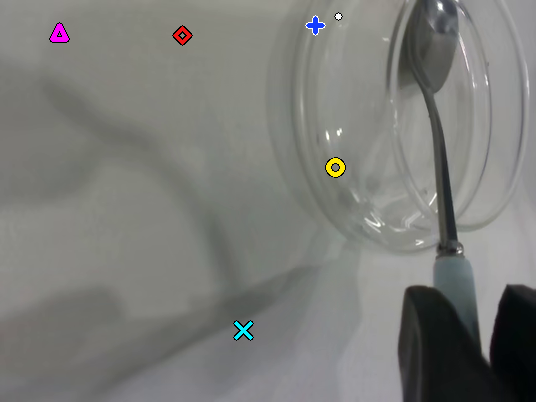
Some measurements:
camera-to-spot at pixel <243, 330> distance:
134 mm
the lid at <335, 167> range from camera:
153 mm
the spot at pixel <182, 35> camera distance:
120 mm
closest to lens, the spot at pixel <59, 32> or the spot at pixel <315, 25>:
the spot at pixel <59, 32>
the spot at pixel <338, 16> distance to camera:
152 mm
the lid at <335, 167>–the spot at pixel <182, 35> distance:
59 mm
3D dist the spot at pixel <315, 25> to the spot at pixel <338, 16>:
10 mm
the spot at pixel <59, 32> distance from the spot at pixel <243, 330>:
82 mm
